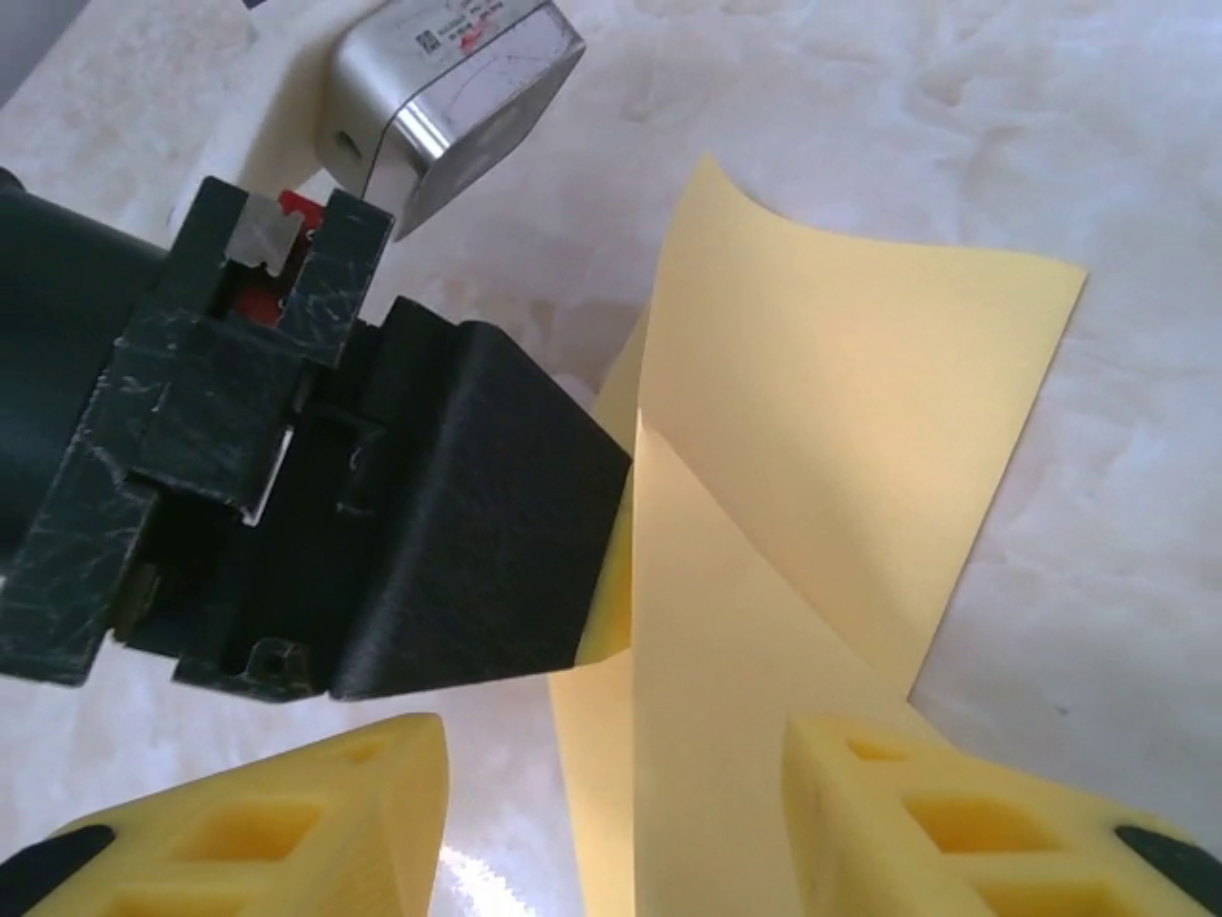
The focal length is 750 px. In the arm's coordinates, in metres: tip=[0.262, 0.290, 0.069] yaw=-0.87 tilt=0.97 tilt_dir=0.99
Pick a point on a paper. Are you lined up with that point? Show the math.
Paper: pixel (837, 386)
Spot straight below the gripper: (737, 782)
Gap right in the image ≈ 0.030 m
Gap up in the image ≈ 0.079 m
Image right, in the arm's axes = (cos(yaw), sin(yaw)) = (cos(-0.87), sin(-0.87)) = (0.645, -0.764)
Image up, in the arm's axes = (-sin(yaw), cos(yaw)) = (0.764, 0.645)
Move = gap right × image right + gap up × image up = 0.030 × (0.645, -0.764) + 0.079 × (0.764, 0.645) = (0.080, 0.028) m
Target = tip + move = (0.262, 0.290) + (0.080, 0.028) = (0.342, 0.318) m
Length of the move = √(0.080² + 0.028²) = 0.085 m
Lined up (within 0.02 m)? 0.085 ≥ 0.02, so no
